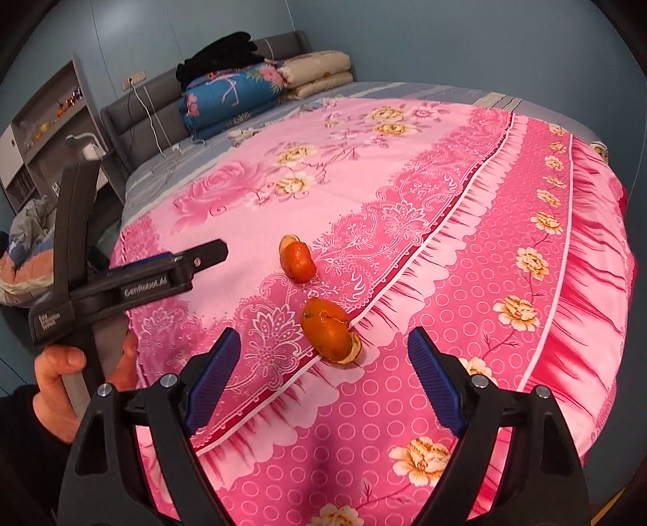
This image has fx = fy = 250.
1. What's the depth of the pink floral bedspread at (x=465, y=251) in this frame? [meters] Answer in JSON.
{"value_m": 0.269}
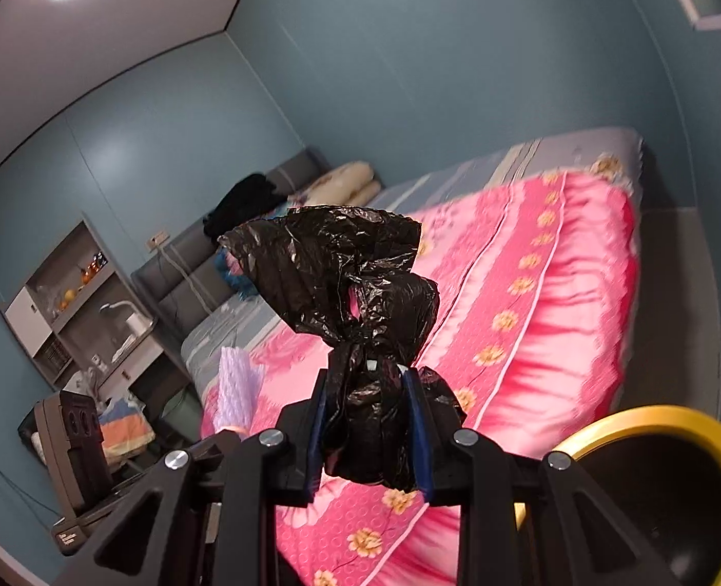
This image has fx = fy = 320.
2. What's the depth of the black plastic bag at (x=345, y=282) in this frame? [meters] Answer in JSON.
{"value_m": 0.122}
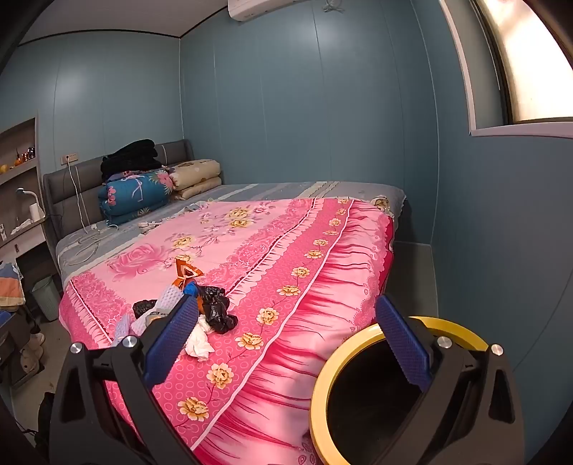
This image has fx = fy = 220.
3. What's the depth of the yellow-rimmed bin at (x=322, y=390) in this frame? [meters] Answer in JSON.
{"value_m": 0.209}
